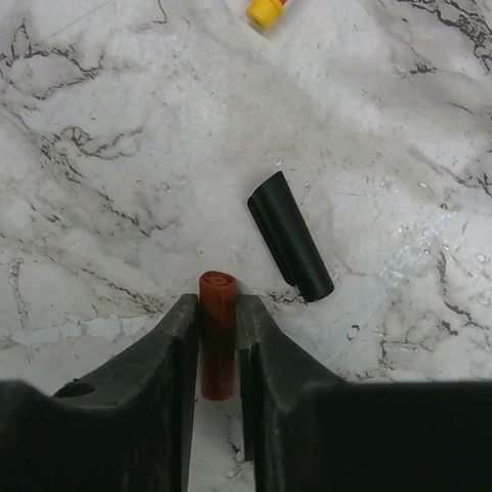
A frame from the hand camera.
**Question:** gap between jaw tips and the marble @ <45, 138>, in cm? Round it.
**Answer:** 8

